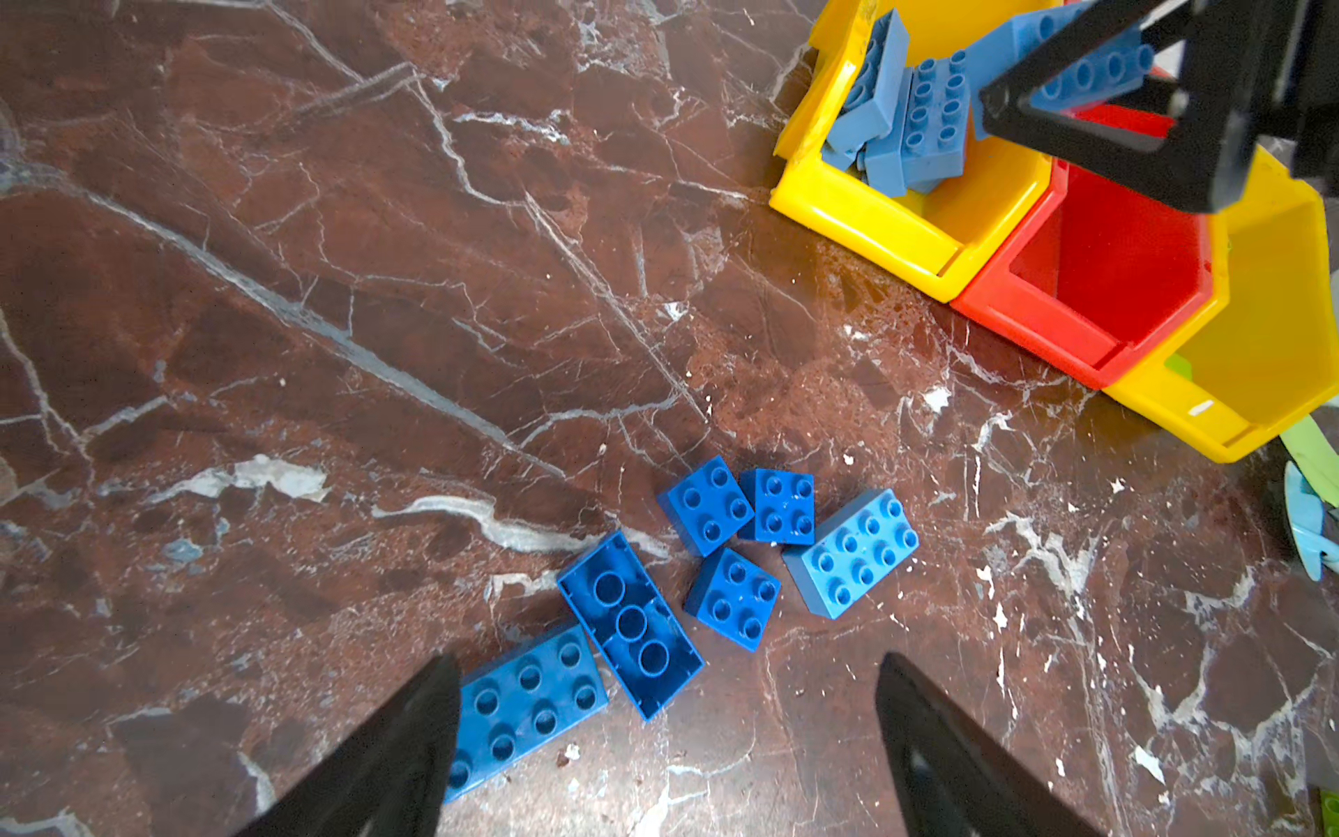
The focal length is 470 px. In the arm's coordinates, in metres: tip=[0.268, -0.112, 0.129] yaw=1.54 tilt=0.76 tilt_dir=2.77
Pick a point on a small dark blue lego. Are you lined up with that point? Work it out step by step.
Small dark blue lego: at (611, 594)
Spot straight below the gripper: (585, 614)
Error right in the picture ~ 0.011 m
Error up in the picture ~ 0.006 m
Picture right, in the arm's axes = (cos(yaw), sin(yaw)) = (cos(1.54), sin(1.54)) = (0.031, 1.000)
Picture up, in the arm's axes = (-sin(yaw), cos(yaw)) = (-1.000, 0.031)
Move = error right * picture right + error up * picture up = 0.011 * (0.031, 1.000) + 0.006 * (-1.000, 0.031) = (-0.006, 0.011) m
Target = tip + move = (0.268, -0.112) + (-0.006, 0.011) = (0.262, -0.101) m
Length of the move = sqrt((-0.006)**2 + 0.011**2) = 0.013 m
Lined up (within 0.02 m)? 0.013 < 0.02, so yes
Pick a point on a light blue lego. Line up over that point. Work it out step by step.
Light blue lego: at (867, 536)
Spot straight below the gripper: (585, 614)
Error right in the picture ~ 0.139 m
Error up in the picture ~ 0.028 m
Picture right, in the arm's axes = (cos(yaw), sin(yaw)) = (cos(1.54), sin(1.54)) = (0.031, 1.000)
Picture up, in the arm's axes = (-sin(yaw), cos(yaw)) = (-1.000, 0.031)
Move = error right * picture right + error up * picture up = 0.139 * (0.031, 1.000) + 0.028 * (-1.000, 0.031) = (-0.024, 0.140) m
Target = tip + move = (0.268, -0.112) + (-0.024, 0.140) = (0.244, 0.028) m
Length of the move = sqrt((-0.024)**2 + 0.140**2) = 0.142 m
Lined up before the move (within 0.02 m)? 0.142 >= 0.02, so no
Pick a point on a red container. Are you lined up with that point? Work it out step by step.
Red container: at (1095, 280)
Spot straight below the gripper: (585, 614)
Error right in the picture ~ 0.331 m
Error up in the picture ~ 0.183 m
Picture right, in the arm's axes = (cos(yaw), sin(yaw)) = (cos(1.54), sin(1.54)) = (0.031, 1.000)
Picture up, in the arm's axes = (-sin(yaw), cos(yaw)) = (-1.000, 0.031)
Move = error right * picture right + error up * picture up = 0.331 * (0.031, 1.000) + 0.183 * (-1.000, 0.031) = (-0.173, 0.337) m
Target = tip + move = (0.268, -0.112) + (-0.173, 0.337) = (0.095, 0.225) m
Length of the move = sqrt((-0.173)**2 + 0.337**2) = 0.379 m
Lined up (within 0.02 m)? 0.379 >= 0.02, so no
